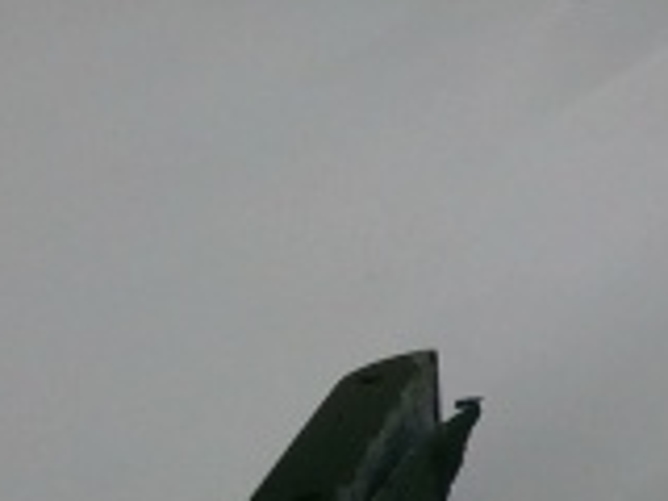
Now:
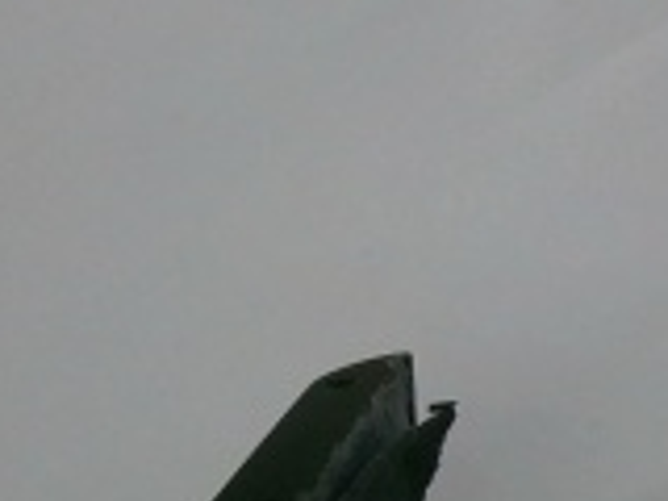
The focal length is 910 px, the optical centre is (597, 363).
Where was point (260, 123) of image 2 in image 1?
[268, 150]
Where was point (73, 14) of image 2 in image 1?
[87, 47]
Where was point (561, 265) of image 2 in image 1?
[560, 287]
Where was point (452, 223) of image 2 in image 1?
[454, 247]
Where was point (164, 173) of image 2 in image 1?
[175, 200]
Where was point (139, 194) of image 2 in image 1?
[151, 221]
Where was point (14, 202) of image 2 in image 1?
[31, 230]
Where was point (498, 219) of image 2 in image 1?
[499, 242]
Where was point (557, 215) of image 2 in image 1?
[556, 238]
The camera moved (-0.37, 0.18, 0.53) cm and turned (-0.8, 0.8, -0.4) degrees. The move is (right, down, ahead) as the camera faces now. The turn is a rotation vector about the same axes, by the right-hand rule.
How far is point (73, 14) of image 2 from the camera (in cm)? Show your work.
Same point in image 1: (87, 47)
Lens distortion: small
Corrected for the turn = (87, 47) rotated by (0.8, -0.8, 0.4) degrees = (70, 26)
Parallax in y = 26 - 14 = 12 px
Pixels from centre = 26 - 363 = -337 px
Depth = (focal length * move down - pixels from centre * move ahead) / parallax = (910 * 0.18 - (-337) * 0.53) / 12 = (163.8 - (-178.61)) / 12 = 342.41 / 12 = 28.5 cm
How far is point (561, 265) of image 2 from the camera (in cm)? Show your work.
Same point in image 1: (560, 287)
Lens distortion: small
Corrected for the turn = (560, 287) rotated by (0.8, -0.8, 0.4) degrees = (548, 274)
Parallax in x = 548 - 561 = -13 px
Pixels from centre = 548 - 597 = -49 px
Depth = (focal length * move right - pixels from centre * move ahead) / parallax = (910 * (-0.37) - (-49) * 0.53) / (-13) = (-336.7 - (-25.97)) / (-13) = -310.73 / (-13) = 23.9 cm
